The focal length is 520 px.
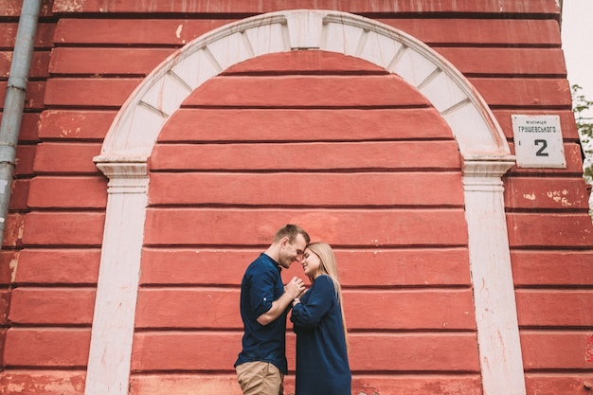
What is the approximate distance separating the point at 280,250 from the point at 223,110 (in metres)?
1.89

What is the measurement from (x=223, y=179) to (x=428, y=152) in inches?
76.6

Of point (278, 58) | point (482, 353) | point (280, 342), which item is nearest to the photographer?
point (280, 342)

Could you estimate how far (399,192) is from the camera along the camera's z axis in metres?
4.75

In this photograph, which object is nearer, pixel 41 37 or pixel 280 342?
pixel 280 342

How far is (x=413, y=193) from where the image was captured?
4742 mm

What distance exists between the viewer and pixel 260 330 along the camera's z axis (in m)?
3.50

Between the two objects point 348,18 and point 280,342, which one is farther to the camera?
point 348,18

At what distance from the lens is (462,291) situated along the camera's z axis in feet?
14.7

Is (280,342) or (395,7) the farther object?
(395,7)

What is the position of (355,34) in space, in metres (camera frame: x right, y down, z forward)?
(0.60, -1.66, 5.25)

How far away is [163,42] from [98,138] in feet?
3.93

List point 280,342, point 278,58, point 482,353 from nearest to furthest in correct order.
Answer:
point 280,342
point 482,353
point 278,58

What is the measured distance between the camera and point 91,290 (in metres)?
4.56

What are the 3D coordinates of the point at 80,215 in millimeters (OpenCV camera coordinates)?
(-1982, 166, 4746)

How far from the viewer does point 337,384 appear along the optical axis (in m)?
3.20

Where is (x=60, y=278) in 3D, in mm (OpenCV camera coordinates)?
(-2102, 716, 4590)

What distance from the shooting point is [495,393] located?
4.26 m

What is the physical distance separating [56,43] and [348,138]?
315 centimetres

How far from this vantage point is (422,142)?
4.89m

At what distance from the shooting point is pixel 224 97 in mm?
5078

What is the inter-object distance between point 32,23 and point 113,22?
839 millimetres

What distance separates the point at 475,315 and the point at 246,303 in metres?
2.09
